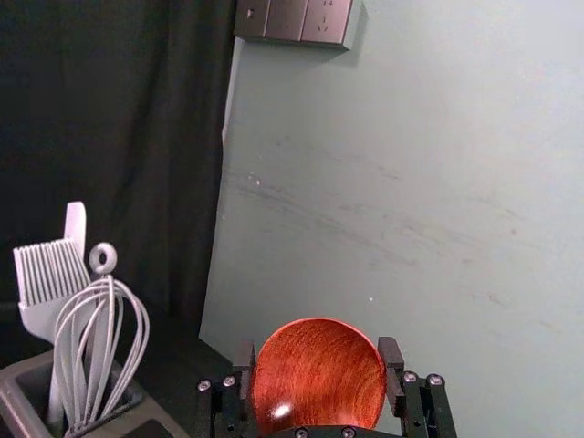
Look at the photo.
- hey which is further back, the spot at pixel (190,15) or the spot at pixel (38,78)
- The spot at pixel (190,15)
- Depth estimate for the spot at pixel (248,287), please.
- Approx. 859 millimetres
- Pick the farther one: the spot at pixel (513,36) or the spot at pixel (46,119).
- The spot at pixel (46,119)
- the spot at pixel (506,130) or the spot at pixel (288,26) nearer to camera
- The spot at pixel (506,130)
